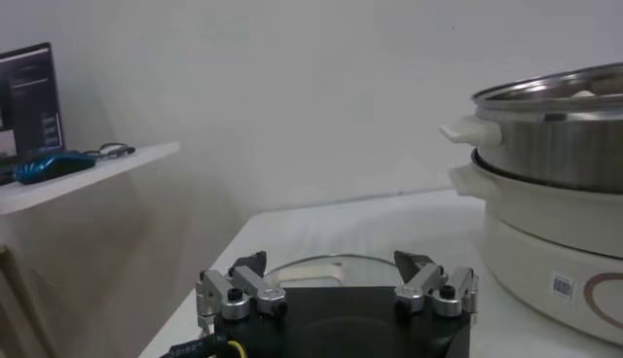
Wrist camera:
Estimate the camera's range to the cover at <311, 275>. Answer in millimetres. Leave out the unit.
350
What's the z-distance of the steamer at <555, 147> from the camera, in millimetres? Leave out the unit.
249
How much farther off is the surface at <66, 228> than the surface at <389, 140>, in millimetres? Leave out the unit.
188
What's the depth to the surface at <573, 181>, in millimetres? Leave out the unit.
244
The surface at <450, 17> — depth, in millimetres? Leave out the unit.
599
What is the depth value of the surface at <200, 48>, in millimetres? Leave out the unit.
683
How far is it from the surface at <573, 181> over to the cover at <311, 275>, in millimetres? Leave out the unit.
251
